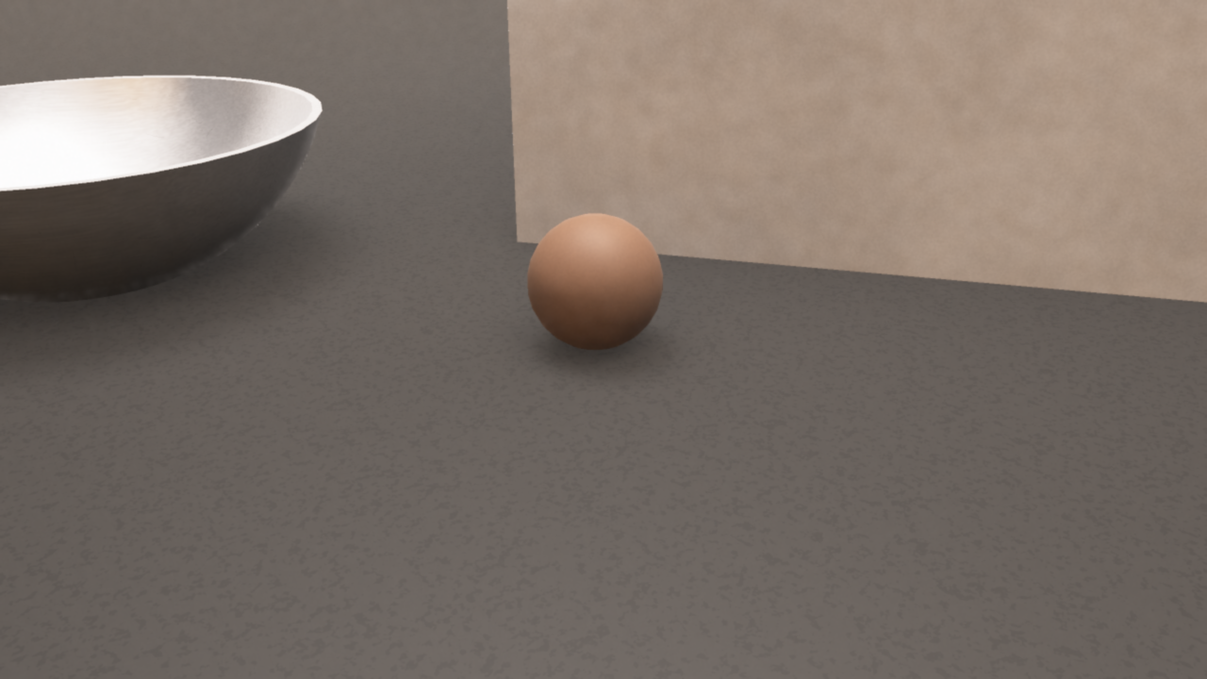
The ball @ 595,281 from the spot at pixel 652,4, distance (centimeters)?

10.7 cm

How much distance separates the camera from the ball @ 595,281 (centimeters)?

24.7 cm

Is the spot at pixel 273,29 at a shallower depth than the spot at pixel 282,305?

nope

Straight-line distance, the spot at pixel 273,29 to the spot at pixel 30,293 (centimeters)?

61.3 cm

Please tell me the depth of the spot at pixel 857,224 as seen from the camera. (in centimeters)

31.6 cm

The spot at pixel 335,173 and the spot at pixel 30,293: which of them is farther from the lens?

the spot at pixel 335,173

